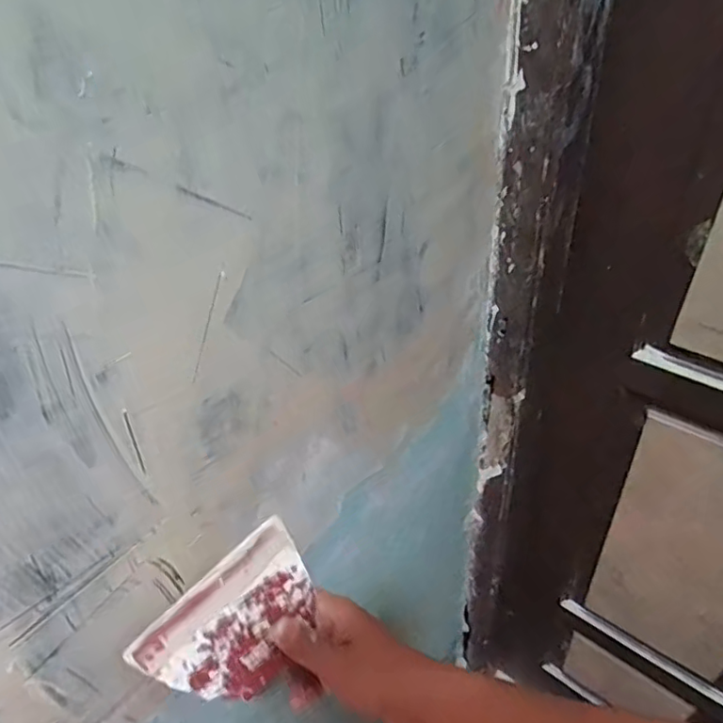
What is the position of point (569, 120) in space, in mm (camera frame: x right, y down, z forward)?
(180, -209, 503)

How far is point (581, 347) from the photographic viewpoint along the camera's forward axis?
0.708m

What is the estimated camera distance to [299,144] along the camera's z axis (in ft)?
1.151

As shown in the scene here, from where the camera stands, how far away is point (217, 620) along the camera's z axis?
0.399 metres

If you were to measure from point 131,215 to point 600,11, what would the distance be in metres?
0.411

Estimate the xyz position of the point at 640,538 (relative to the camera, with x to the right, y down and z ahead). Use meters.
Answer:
(0.405, 0.258, 0.842)

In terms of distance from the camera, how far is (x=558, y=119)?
492mm

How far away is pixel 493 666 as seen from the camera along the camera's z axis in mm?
1261

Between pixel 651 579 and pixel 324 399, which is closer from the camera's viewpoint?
pixel 324 399

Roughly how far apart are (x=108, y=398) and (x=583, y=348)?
566mm

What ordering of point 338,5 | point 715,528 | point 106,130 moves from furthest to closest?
1. point 715,528
2. point 338,5
3. point 106,130

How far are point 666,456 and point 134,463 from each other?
2.140 feet

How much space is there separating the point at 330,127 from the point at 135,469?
0.791ft

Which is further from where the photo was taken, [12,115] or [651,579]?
[651,579]

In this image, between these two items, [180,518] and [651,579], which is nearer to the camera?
[180,518]

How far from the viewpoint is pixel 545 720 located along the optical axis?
1.288ft

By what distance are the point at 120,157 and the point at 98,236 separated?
1.50 inches

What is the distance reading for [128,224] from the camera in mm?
284

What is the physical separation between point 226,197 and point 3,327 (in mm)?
131

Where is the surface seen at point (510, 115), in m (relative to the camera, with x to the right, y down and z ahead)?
(0.131, -0.216, 0.509)

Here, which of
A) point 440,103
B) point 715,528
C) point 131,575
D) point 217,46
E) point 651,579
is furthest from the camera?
point 651,579

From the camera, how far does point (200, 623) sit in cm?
39.3

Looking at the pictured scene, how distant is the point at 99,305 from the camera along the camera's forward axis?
0.942 feet
